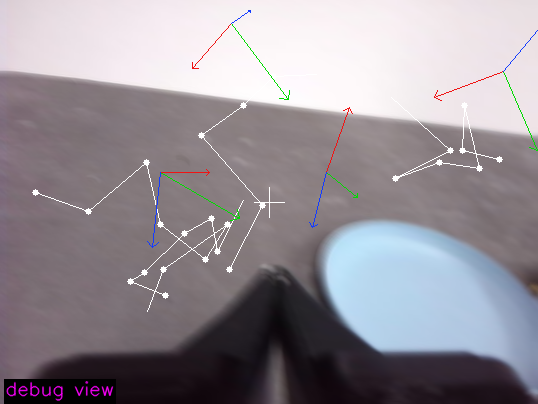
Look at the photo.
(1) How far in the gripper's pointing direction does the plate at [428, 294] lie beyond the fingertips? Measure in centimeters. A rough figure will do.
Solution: Estimated 19 centimeters.
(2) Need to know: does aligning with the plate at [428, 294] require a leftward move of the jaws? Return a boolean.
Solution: false
